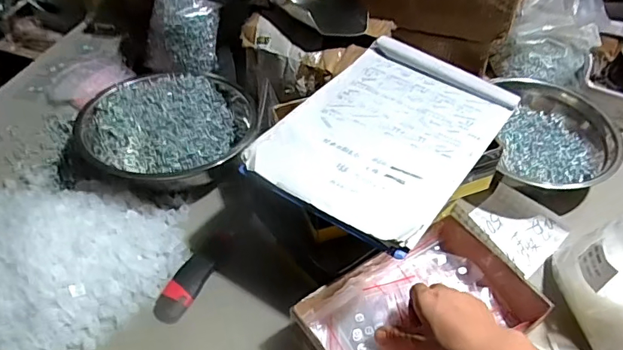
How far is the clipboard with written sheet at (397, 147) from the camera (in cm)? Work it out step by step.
Edges: (433, 56), (316, 216)
Actual span ≈ 23.6 cm
Span in the image = sqrt((433 - 316)^2 + (216 - 56)^2) = 198 px
Focal length ≈ 470 px
Depth = focal length * actual span / span in the image = 470 * 23.6 / 198 = 56.0 cm
